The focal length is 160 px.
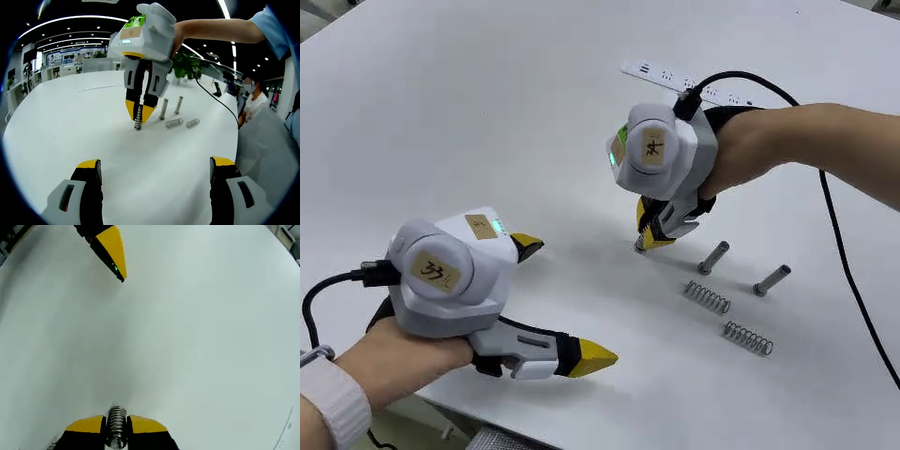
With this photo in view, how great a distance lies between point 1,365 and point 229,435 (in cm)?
31.4

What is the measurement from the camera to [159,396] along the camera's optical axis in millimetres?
157

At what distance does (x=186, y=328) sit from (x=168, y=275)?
0.07 meters

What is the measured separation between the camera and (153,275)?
0.17 meters

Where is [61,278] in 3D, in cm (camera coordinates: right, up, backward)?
(-9.8, 7.0, -15.0)

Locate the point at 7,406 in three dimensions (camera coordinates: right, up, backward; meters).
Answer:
(-0.164, -0.084, -0.114)

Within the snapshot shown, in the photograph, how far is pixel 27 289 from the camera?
0.14 metres

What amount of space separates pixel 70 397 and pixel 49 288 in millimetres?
125

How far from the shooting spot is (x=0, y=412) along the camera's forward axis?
109mm

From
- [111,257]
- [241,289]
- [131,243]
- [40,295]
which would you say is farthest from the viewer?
[241,289]

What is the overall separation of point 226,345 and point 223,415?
3.53 inches

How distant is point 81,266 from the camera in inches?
6.18

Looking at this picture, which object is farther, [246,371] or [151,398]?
[246,371]

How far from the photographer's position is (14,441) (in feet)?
0.35

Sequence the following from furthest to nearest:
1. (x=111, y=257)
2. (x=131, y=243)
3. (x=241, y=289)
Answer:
(x=241, y=289), (x=131, y=243), (x=111, y=257)

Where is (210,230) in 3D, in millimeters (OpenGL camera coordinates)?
(116, 182, -214)

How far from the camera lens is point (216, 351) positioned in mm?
178

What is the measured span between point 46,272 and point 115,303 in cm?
9.7

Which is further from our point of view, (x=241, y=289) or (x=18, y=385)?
(x=241, y=289)

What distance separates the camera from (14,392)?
120mm

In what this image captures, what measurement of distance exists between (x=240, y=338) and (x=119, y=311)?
0.16m

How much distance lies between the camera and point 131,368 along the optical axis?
0.505ft

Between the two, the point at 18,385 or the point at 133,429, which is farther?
the point at 18,385
